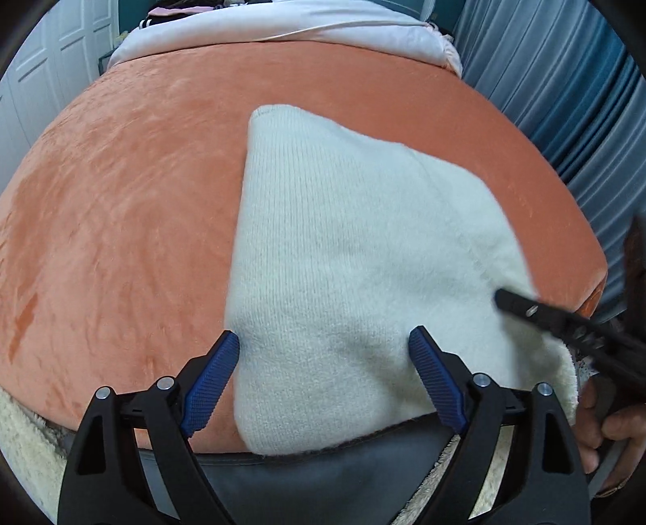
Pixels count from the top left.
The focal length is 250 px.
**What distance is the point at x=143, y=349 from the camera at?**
Approximately 14.2 cm.

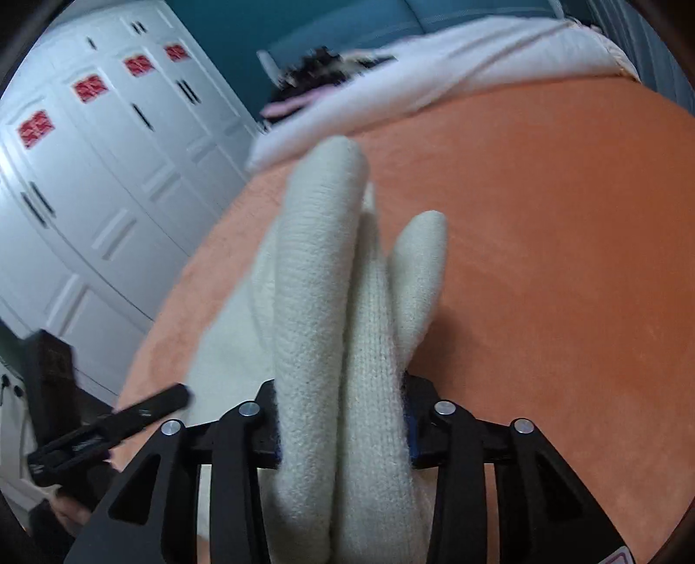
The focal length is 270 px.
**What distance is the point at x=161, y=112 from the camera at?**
Approximately 102.8 cm.

